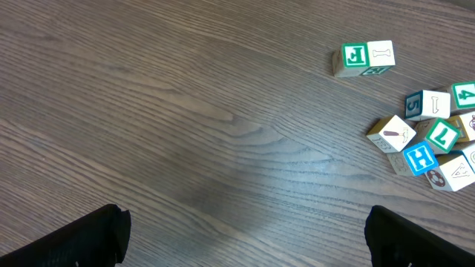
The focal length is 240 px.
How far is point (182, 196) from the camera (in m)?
0.288
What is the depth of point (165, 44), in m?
0.313
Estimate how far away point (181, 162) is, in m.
0.293
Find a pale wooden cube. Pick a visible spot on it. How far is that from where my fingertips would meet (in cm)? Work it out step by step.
Where the fingertips would meet: at (235, 219), depth ≈ 9.5 cm
Pale wooden cube: at (391, 133), depth ≈ 26.5 cm
Forward = object depth − fingertip depth = 26.5 − 9.5 = 17.0 cm
Right of the fingertips ≈ 17.1 cm
Down from the fingertips ≈ -3.5 cm
Total distance = √(forward² + right² + down²) = √(17.0² + 17.1² + (-3.5)²) = 24.4 cm
